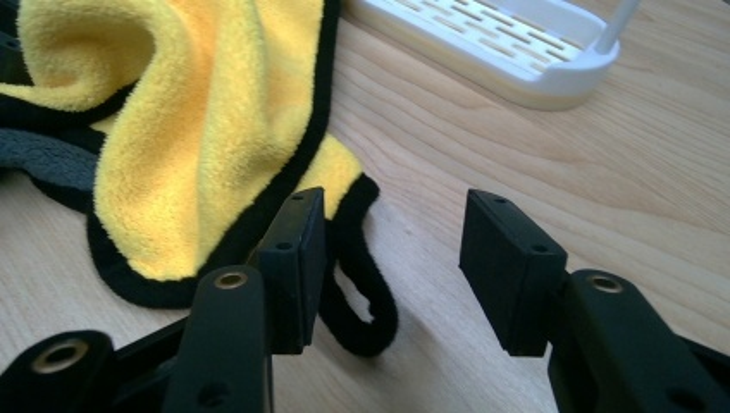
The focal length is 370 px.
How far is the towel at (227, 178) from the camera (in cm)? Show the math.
Actual span ≈ 13.0 cm
Opposite edges: (33, 178), (369, 178)
Span in pixels = 369 - 33 = 336 px
Distance = focal length × actual span / span in pixels = 370 × 13.0 / 336 = 14.3 cm
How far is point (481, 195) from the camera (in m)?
0.096
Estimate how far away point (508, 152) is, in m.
0.174
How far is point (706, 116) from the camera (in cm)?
19.5
